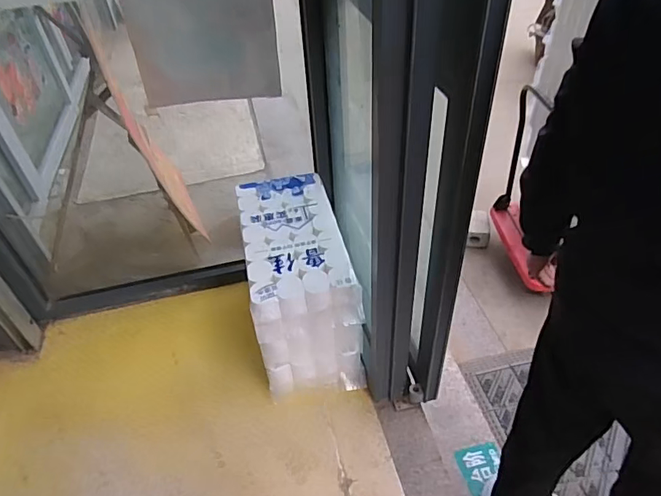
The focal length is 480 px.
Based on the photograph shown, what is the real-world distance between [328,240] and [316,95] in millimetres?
463

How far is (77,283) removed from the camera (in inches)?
73.33

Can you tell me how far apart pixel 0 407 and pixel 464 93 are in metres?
1.700

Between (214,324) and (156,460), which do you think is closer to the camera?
(156,460)

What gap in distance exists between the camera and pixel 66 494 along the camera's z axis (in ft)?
4.542

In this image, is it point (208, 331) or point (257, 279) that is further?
point (208, 331)

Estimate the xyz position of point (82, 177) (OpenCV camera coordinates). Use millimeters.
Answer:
(-1226, -350, 2367)

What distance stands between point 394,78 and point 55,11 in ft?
3.568

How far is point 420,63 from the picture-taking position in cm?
79.5

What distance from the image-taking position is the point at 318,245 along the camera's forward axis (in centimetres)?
143.1

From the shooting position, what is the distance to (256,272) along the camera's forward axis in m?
1.359

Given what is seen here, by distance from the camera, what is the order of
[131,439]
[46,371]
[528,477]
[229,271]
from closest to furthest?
[528,477], [131,439], [46,371], [229,271]

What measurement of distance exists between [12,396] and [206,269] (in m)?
0.779

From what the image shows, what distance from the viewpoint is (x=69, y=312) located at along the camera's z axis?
1821mm

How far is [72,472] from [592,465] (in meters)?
1.648

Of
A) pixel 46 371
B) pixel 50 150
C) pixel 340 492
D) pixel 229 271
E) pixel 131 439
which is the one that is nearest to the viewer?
pixel 340 492

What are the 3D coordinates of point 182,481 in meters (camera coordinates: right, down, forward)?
(-0.428, 0.677, 1.390)

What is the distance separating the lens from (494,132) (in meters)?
2.284

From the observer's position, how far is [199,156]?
2.565m

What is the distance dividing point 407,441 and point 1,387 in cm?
135.6

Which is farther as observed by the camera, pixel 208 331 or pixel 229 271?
pixel 229 271

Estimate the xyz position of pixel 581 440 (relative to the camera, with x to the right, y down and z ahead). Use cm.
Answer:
(56.3, 43.2, 107.6)

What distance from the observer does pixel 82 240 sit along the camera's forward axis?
82.46 inches
